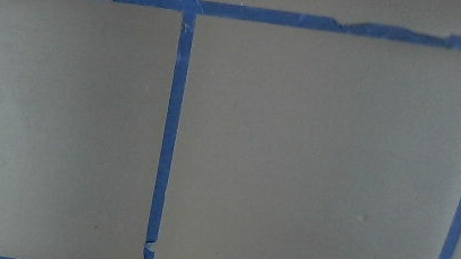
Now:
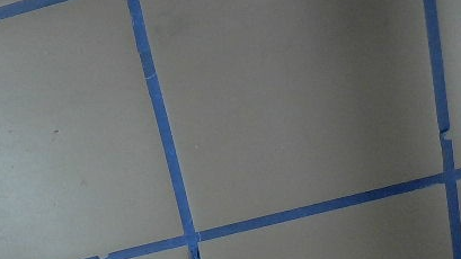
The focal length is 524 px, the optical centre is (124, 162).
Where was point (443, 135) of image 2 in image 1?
[148, 245]
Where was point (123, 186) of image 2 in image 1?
out of view
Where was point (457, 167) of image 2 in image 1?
out of view
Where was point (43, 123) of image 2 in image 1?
out of view
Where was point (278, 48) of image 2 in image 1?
[13, 98]
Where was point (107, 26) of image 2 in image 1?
out of view
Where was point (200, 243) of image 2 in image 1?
out of view
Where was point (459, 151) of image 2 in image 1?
out of view
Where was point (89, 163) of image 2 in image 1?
out of view
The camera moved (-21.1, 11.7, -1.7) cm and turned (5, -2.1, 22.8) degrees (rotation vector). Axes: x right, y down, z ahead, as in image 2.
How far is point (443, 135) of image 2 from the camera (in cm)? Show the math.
Same point in image 1: (148, 245)
Lens distortion: small
Corrected for the turn = (148, 245) rotated by (-5, 2.1, -22.8) degrees = (207, 272)
Disparity in x = 207 - 443 = -236 px
Pixels from centre = 207 - 124 = 83 px
Depth = (focal length · move right - pixels from centre · move ahead) / disparity = (524 · (-21.1) - 83 · (-1.7)) / (-236) = (-11056.4 - (-141.1)) / (-236) = -10915.3 / (-236) = 46.3 cm
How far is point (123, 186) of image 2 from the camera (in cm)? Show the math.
Same point in image 1: out of view, so can't triangulate
Estimated depth ≈ 47.9 cm
